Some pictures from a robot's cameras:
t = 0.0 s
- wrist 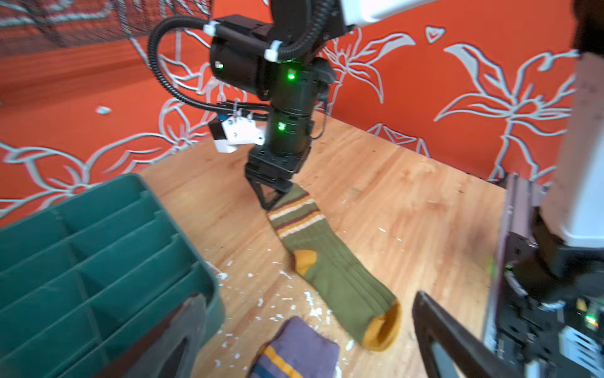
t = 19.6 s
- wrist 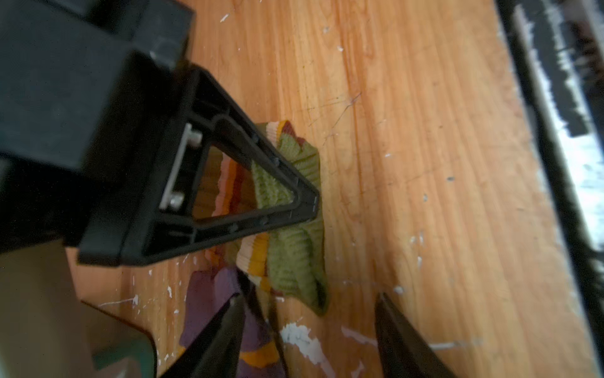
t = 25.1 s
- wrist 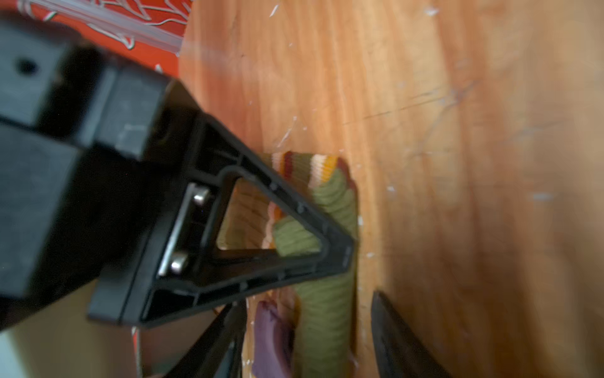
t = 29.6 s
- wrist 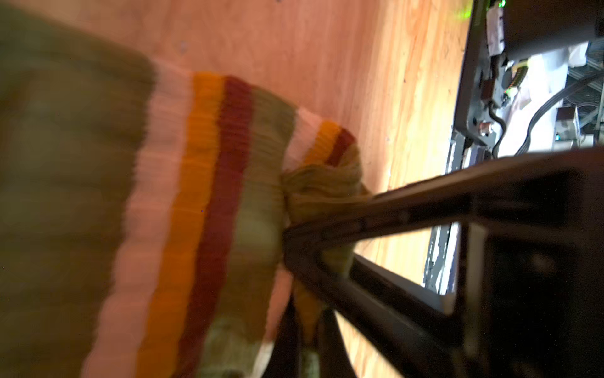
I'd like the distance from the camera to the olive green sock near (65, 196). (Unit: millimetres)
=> It's roughly 52 millimeters from the lens.
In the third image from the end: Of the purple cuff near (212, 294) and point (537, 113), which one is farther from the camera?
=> The purple cuff near (212, 294).
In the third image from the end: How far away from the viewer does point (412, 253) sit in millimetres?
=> Approximately 98 millimeters.
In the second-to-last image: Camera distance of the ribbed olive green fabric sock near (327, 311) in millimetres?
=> Roughly 98 millimeters from the viewpoint.
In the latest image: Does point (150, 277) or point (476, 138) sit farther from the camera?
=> The farther one is point (476, 138).
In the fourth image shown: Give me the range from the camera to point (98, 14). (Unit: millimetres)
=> The camera is 55 millimeters from point (98, 14).
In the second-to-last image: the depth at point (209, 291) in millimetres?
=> 74 millimeters.
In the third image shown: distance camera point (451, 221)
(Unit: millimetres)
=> About 74 millimeters.
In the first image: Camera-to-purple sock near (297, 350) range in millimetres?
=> The purple sock near (297, 350) sits about 268 millimeters away.
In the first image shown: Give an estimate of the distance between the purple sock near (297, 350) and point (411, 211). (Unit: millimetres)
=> Looks like 327 millimeters.
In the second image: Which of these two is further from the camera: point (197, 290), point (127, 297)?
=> Point (127, 297) is more distant.
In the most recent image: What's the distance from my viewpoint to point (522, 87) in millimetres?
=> It's about 264 millimeters away.
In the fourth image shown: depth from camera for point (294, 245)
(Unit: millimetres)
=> 82 millimeters, roughly.
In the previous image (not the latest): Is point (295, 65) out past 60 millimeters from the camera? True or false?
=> True
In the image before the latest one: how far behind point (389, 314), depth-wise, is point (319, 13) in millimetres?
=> 54 millimeters.
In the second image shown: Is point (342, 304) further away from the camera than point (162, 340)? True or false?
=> False
